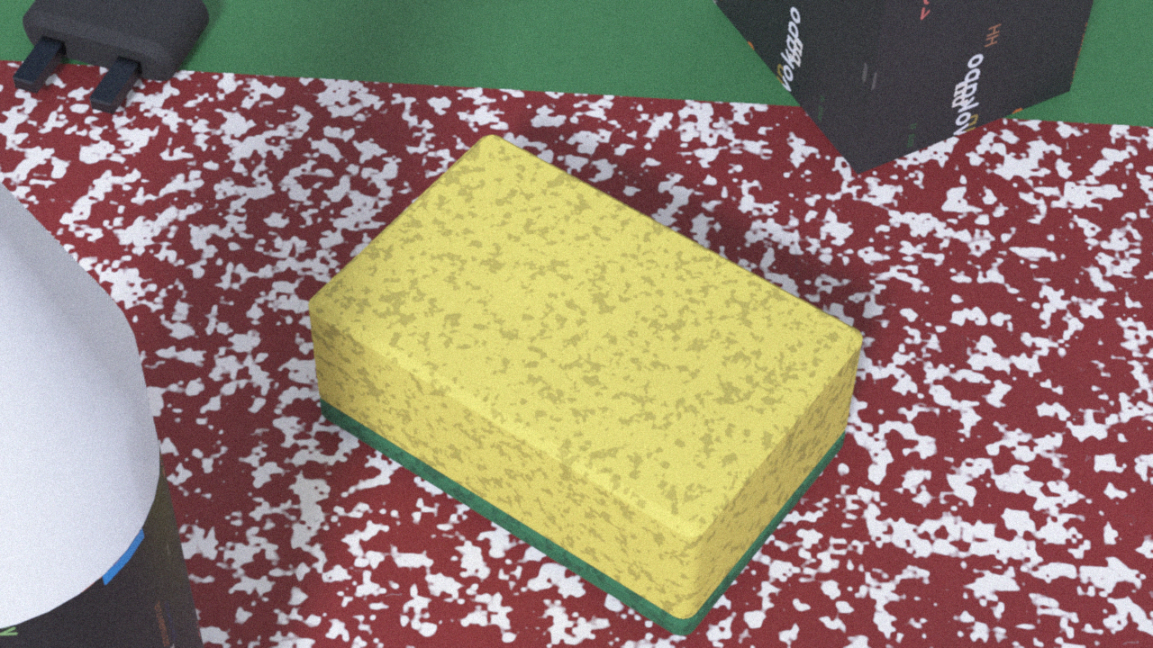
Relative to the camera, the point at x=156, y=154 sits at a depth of 22 inches.
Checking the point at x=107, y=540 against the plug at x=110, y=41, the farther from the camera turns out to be the plug at x=110, y=41.
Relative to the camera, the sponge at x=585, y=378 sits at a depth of 18 inches.
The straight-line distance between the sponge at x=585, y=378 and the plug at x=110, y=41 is 7 inches.
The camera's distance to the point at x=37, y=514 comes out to 13 inches.
